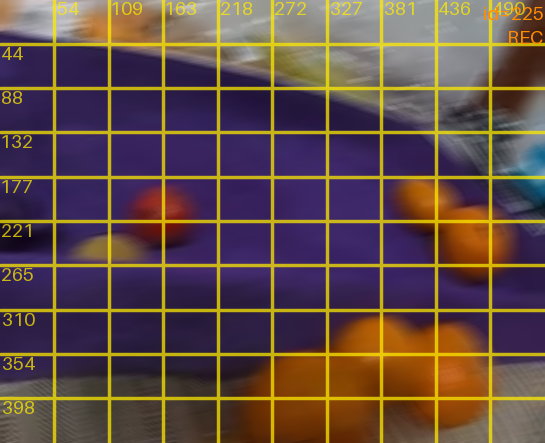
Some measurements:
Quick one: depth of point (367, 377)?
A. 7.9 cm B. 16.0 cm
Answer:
B
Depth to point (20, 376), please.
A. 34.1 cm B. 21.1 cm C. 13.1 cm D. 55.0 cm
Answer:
C
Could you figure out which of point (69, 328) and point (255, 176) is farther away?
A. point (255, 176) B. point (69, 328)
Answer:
A
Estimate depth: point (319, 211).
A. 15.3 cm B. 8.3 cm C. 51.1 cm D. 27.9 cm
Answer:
D
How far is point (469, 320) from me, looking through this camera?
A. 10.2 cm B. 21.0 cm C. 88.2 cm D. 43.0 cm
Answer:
B
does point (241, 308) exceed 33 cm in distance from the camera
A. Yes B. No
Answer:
B
